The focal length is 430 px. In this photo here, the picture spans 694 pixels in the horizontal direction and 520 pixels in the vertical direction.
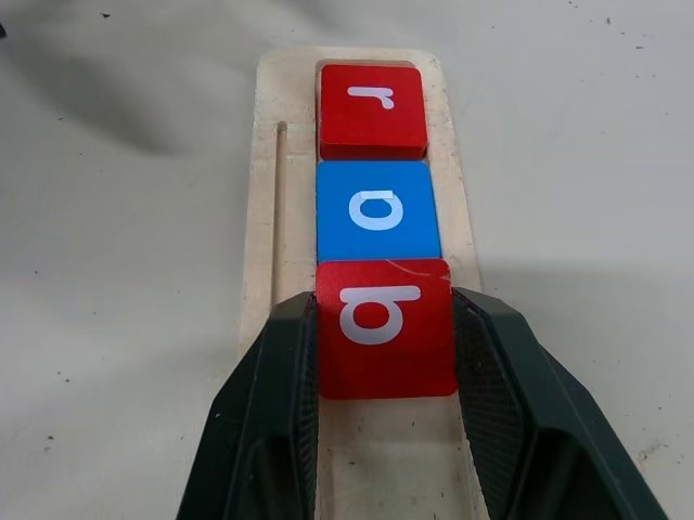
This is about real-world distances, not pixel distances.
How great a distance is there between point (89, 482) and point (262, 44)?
0.14 meters

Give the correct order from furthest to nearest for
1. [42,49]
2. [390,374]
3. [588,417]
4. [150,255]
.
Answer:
[42,49], [150,255], [390,374], [588,417]

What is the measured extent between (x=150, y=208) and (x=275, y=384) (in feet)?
0.26

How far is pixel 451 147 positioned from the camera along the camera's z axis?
0.435 ft

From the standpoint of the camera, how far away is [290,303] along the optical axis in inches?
3.60

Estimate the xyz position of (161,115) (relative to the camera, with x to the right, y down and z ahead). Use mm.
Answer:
(-57, -46, 135)

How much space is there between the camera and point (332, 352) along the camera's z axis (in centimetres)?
9.2

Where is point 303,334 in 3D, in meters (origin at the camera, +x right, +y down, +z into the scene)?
(-0.007, 0.013, 0.078)

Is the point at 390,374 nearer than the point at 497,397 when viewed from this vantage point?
No

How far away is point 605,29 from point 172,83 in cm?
16.2

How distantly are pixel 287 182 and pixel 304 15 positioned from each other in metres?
0.07

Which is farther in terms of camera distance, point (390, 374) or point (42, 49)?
point (42, 49)

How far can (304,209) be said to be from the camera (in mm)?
120

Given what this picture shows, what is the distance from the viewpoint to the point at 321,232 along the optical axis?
0.11 m

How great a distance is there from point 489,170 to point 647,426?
0.08 metres

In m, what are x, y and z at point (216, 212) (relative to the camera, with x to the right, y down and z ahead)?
(-0.036, -0.014, 0.122)

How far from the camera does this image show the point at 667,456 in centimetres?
10.1

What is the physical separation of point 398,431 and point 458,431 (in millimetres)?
14

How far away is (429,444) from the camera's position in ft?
0.32

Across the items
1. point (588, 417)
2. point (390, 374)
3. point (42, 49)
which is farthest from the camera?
point (42, 49)

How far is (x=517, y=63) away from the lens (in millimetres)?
152

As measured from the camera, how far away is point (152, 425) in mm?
98
